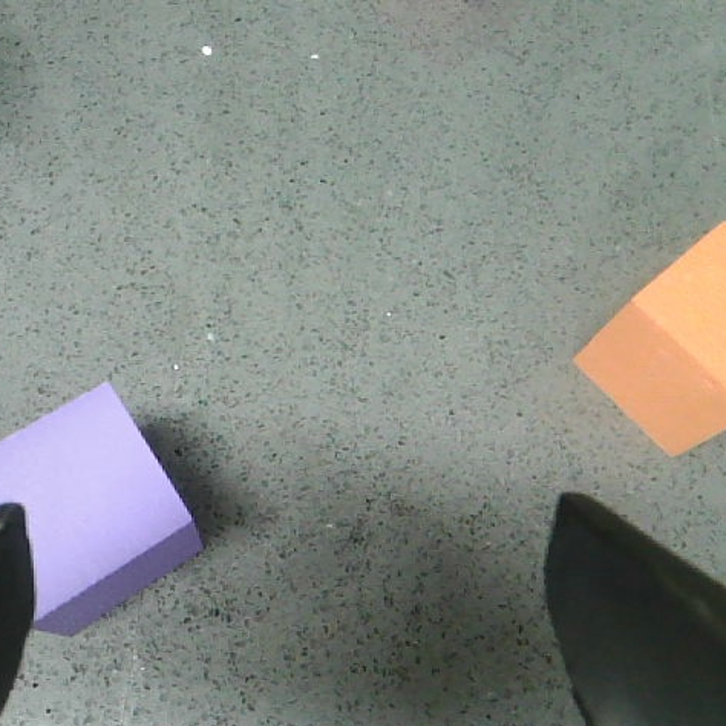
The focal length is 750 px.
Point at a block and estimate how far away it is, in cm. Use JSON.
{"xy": [109, 524], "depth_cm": 25.0}
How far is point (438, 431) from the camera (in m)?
0.331
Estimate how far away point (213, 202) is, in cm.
37.1
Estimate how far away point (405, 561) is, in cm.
30.8
